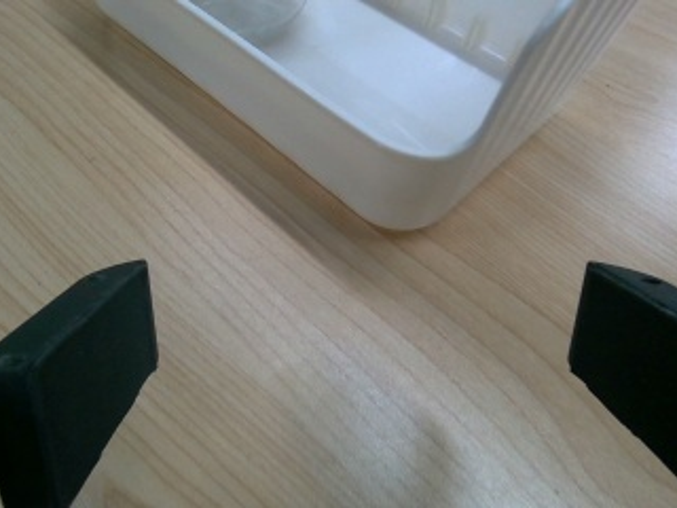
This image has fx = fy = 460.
Prompt: What is the distance between the camera and pixel 419,280? (in mm)
Response: 165

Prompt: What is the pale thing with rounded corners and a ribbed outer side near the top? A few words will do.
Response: A white plastic tray

Prompt: Distance of the white tray near 424,159 relative to pixel 656,426? (in mm)
Response: 80

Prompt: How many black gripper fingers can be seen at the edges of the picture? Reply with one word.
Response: Two

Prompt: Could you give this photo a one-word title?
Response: Tabletop

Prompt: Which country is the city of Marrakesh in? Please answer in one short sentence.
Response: Marrakesh is in Morocco.

